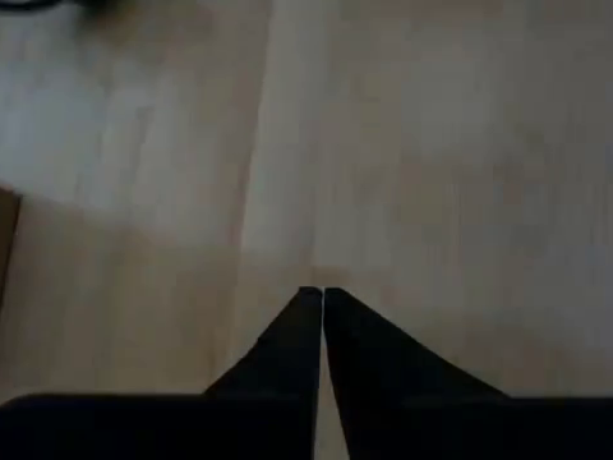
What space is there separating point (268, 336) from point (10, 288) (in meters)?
0.311

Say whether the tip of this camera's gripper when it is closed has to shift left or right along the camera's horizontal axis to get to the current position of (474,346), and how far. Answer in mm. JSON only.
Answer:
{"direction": "right", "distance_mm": 70}

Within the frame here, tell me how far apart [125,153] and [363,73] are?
0.172 metres

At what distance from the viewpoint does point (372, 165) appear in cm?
22.0

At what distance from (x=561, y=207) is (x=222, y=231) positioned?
0.171 meters

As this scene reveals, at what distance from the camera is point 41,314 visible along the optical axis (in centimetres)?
28.0

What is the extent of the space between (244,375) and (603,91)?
0.681 ft

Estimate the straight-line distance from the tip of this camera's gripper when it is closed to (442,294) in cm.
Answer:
10.3

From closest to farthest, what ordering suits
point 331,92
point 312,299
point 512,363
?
point 312,299 < point 512,363 < point 331,92

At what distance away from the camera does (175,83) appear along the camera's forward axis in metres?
0.286

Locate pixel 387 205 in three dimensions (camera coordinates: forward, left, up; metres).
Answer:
(0.212, -0.041, 0.013)

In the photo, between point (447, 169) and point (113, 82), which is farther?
point (113, 82)

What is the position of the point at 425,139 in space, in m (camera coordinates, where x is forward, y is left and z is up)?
(0.213, -0.060, 0.045)

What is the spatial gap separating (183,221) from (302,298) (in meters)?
0.180

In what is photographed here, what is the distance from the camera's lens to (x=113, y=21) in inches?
12.96

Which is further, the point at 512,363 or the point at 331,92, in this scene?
the point at 331,92

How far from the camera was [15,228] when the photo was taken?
31.0cm

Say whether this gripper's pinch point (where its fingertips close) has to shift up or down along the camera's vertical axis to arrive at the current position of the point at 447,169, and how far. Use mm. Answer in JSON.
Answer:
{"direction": "up", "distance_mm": 50}

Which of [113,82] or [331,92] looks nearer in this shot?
[331,92]

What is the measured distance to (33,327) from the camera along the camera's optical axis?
0.280 metres

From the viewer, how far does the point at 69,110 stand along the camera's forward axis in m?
0.322

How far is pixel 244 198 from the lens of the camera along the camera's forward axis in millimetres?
244

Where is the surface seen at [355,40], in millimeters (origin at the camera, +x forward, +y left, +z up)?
(241, -28, 109)

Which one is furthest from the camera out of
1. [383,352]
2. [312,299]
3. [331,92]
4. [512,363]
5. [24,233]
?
[24,233]

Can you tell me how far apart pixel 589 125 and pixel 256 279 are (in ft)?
0.571

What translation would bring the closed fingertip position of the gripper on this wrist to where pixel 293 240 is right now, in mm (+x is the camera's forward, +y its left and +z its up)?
(117, 11, 14)

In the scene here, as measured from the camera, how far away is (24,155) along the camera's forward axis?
1.085ft
